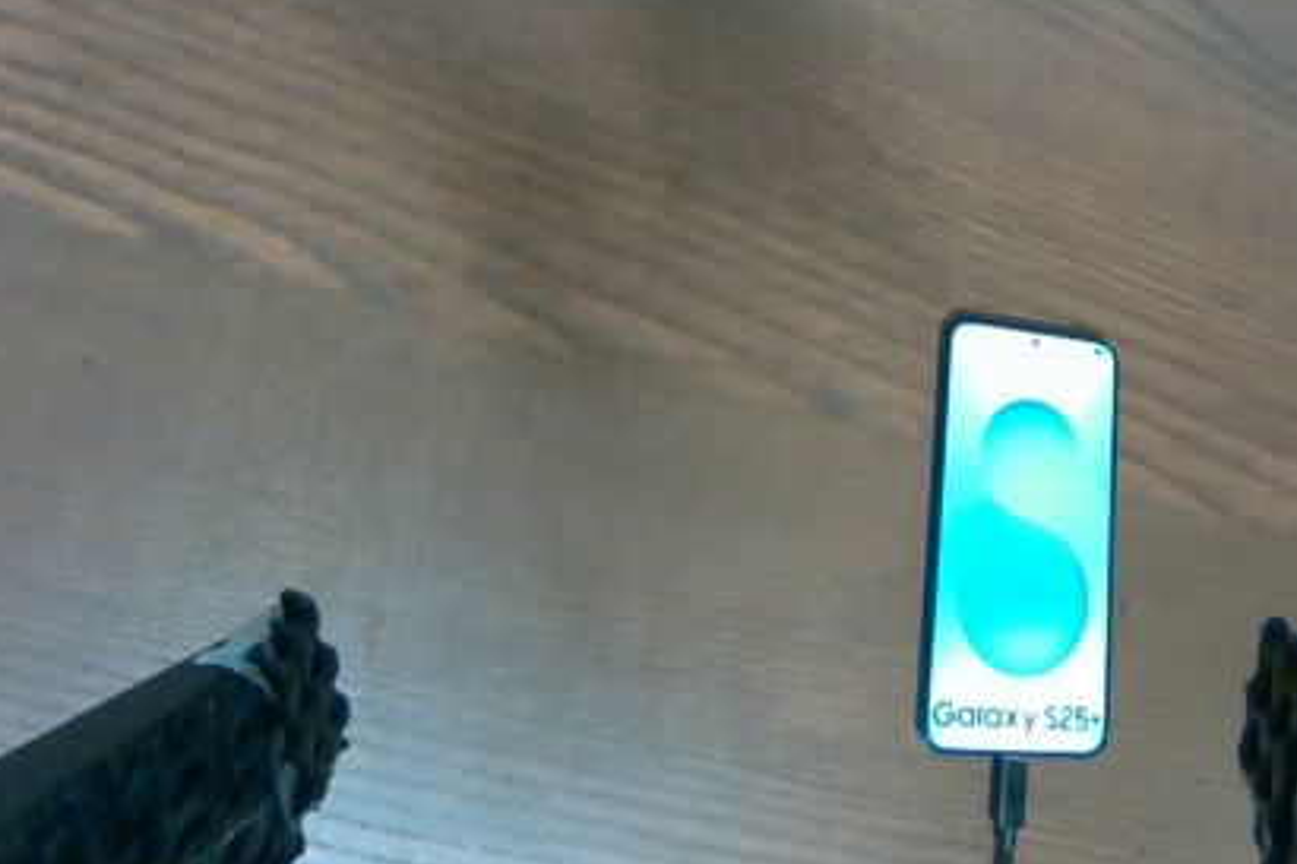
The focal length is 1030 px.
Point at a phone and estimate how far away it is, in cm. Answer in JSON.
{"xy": [1020, 552], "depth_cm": 38.4}
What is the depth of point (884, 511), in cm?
37.7
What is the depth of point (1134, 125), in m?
0.448
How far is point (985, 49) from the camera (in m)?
0.429
